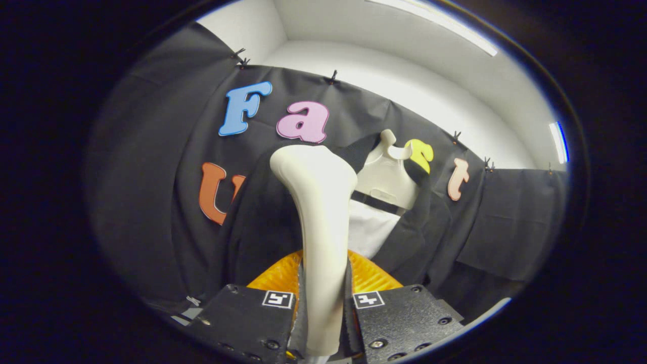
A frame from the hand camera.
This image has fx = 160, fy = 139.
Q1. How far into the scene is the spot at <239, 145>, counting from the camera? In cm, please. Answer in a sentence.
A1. The distance between the lens and the spot at <239, 145> is 64.1 cm.

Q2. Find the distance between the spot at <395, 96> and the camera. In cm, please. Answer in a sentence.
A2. Measured from the camera, the spot at <395, 96> is 72.1 cm away.

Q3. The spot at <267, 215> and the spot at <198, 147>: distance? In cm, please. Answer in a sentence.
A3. distance from the spot at <267, 215> to the spot at <198, 147> is roughly 75.9 cm

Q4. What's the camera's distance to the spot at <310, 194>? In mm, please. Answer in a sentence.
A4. In camera coordinates, the spot at <310, 194> has a depth of 118 mm.

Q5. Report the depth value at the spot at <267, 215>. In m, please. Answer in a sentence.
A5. The spot at <267, 215> has a depth from the camera of 0.196 m.

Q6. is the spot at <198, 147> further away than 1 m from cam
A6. no

